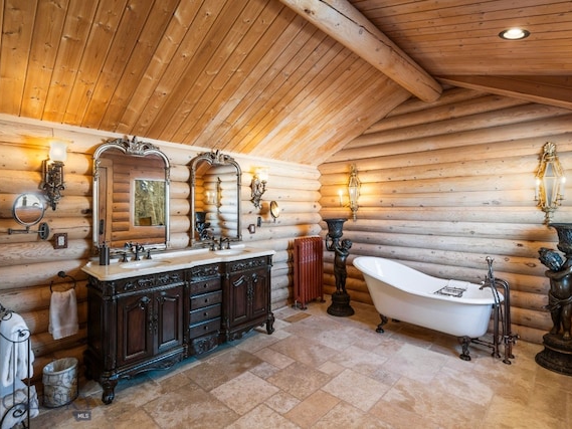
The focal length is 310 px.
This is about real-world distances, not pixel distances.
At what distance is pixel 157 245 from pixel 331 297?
2.91m

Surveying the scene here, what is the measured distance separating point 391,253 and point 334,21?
130 inches

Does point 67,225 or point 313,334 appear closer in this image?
point 67,225

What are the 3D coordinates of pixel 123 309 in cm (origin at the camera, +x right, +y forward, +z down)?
(-139, 271, 81)

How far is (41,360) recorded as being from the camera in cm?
284

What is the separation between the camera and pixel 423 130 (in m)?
4.34

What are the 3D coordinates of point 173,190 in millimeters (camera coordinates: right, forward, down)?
(-1326, 3740, -285)

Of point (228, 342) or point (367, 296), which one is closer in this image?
point (228, 342)

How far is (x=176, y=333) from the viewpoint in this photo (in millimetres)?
3056

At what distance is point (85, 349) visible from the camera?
9.97 ft

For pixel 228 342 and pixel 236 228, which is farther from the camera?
pixel 236 228

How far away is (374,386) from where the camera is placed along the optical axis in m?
2.79

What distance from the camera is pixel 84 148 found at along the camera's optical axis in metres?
3.03

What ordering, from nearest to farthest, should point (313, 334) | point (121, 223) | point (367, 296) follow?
point (121, 223) → point (313, 334) → point (367, 296)

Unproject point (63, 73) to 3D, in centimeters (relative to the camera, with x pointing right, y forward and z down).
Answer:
(-171, 246, -108)

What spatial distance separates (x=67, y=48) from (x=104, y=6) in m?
0.46

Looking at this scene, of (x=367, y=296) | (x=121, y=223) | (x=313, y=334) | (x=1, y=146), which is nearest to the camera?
(x=1, y=146)

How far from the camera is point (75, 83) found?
8.45ft

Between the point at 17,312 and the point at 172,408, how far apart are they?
5.09 feet

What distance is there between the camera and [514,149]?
3596 mm

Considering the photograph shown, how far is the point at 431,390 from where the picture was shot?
272 centimetres

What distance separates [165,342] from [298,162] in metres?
3.32

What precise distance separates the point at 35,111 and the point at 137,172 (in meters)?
0.97
